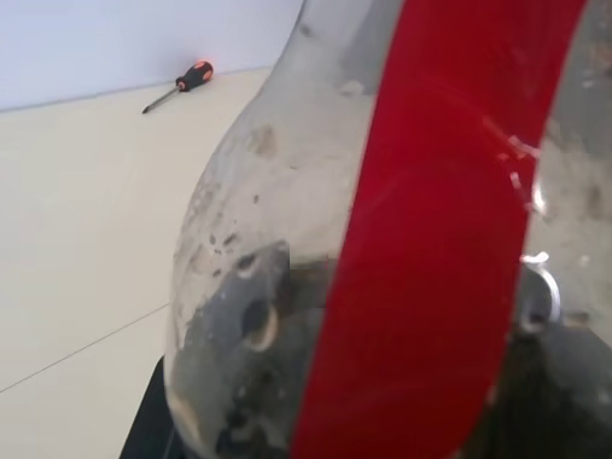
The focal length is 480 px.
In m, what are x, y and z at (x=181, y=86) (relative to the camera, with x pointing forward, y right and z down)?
(0.629, -0.164, -0.189)

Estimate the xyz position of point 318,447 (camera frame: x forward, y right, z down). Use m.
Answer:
(0.061, 0.002, 0.028)

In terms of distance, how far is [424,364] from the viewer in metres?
0.076

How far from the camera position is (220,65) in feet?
2.254

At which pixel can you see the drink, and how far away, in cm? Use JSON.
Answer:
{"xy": [588, 406], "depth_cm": 5.9}

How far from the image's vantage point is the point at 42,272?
0.304m

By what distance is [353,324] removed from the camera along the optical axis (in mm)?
94

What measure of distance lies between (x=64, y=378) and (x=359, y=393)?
0.690ft

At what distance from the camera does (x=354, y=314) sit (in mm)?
99

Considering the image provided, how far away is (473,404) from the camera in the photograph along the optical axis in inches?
2.39

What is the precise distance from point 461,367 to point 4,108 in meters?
0.563

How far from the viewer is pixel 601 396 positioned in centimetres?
6.0

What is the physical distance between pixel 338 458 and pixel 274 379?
0.016 meters

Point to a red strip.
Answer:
(436, 199)

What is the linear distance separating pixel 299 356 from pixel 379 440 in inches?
0.82

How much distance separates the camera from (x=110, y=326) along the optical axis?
26.4 centimetres
